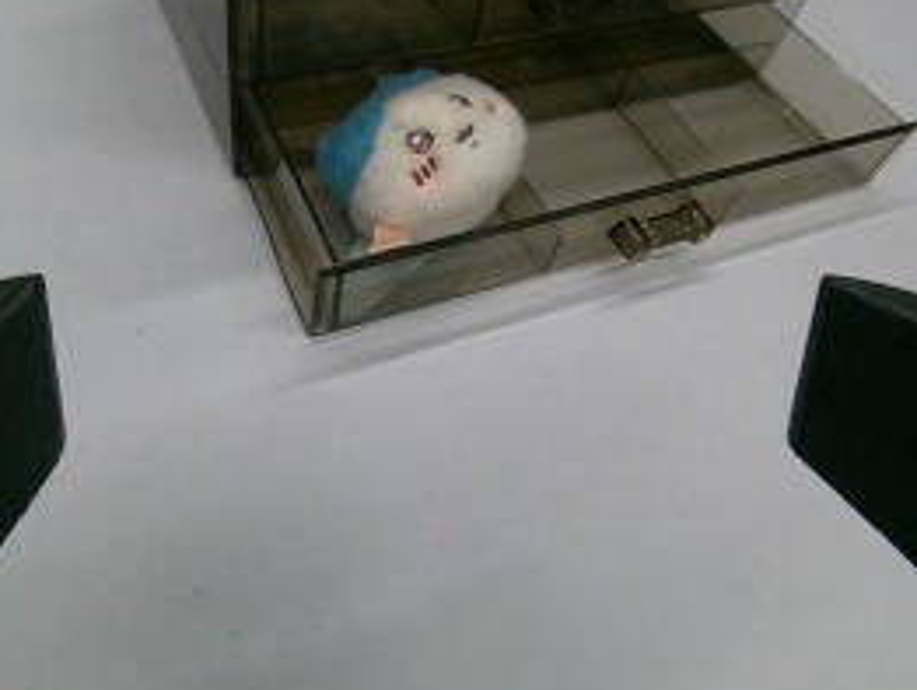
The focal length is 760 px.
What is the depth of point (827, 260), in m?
0.261
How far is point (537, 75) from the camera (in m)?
0.302
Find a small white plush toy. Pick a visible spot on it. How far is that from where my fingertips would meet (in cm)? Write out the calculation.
Where the fingertips would meet: pixel (442, 307), depth ≈ 11.2 cm
Small white plush toy: pixel (421, 152), depth ≈ 21.5 cm
Forward = object depth − fingertip depth = 21.5 − 11.2 = 10.3 cm
Right of the fingertips ≈ 0.3 cm
Down from the fingertips ≈ -4.2 cm
Total distance = √(forward² + right² + down²) = √(10.3² + 0.3² + (-4.2)²) = 11.1 cm
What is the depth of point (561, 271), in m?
0.244
